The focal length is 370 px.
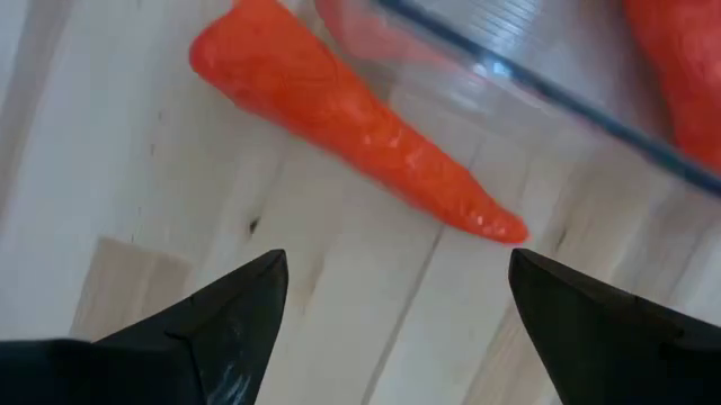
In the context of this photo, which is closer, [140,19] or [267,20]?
[267,20]

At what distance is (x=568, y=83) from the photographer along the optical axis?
15.4 cm

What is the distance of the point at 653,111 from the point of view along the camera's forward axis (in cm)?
16.0

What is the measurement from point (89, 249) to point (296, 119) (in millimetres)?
102

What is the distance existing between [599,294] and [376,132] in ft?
0.265

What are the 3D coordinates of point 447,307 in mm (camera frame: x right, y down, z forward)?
(37, 47, 165)

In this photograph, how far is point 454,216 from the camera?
0.145 meters

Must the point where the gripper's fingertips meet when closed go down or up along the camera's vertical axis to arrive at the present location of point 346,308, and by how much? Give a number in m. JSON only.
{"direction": "down", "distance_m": 0.027}

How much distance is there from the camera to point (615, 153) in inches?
6.34

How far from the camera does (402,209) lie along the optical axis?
0.156m

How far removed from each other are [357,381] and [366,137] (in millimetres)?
112

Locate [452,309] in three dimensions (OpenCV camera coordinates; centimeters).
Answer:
(3.9, 4.8, 16.6)

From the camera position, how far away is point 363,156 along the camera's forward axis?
0.131 metres

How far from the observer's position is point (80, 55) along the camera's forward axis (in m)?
0.134

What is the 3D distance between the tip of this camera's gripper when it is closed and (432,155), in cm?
4.7

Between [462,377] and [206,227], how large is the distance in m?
0.134

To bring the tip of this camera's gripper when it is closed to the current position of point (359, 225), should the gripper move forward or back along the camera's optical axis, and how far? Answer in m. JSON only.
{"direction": "forward", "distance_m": 0.046}

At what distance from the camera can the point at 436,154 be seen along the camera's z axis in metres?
0.136

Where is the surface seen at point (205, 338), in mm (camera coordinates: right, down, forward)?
(-28, 23, 63)

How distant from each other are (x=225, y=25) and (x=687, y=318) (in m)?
0.130

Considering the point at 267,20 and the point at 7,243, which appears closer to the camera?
the point at 267,20

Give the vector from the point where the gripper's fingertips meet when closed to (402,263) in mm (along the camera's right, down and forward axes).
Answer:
(6, 7, 51)

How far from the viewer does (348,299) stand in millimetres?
160

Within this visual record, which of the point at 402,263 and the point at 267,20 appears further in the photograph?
the point at 402,263

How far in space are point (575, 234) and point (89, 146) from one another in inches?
8.10
